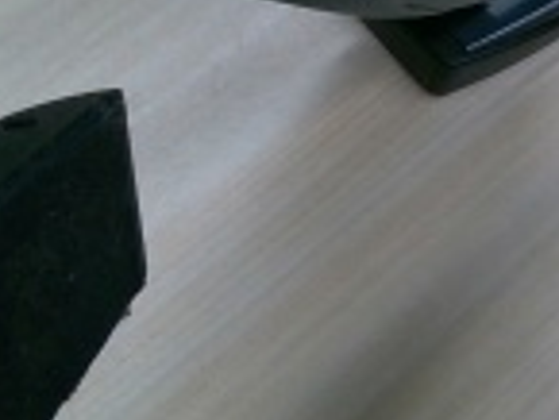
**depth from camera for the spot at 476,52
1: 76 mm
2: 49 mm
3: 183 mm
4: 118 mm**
3

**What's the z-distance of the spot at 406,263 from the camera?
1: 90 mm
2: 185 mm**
2

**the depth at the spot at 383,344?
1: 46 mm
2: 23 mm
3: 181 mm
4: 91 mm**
3

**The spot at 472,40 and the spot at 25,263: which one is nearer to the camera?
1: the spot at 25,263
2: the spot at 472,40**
1

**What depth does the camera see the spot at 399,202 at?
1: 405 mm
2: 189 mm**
2

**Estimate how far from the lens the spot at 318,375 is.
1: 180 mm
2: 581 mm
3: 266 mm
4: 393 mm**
1

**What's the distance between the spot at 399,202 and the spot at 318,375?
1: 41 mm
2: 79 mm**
1

